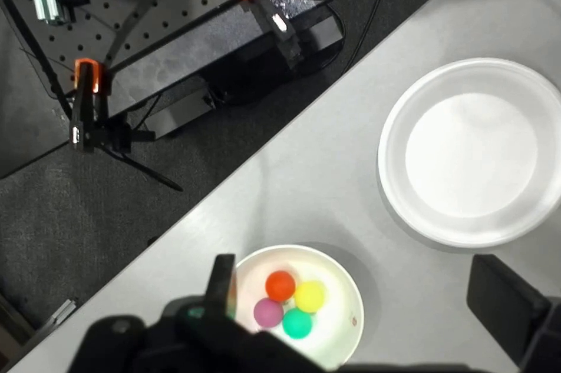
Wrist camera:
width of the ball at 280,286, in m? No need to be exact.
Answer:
Something like 0.04 m.
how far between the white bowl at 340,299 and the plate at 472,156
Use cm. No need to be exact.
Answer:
Around 24 cm, point to point.
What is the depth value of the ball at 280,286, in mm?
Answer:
The depth is 544 mm.
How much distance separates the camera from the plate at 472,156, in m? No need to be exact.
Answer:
The plate at 472,156 sits about 0.53 m away.
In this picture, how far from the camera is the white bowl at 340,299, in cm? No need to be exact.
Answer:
Looks like 55 cm.
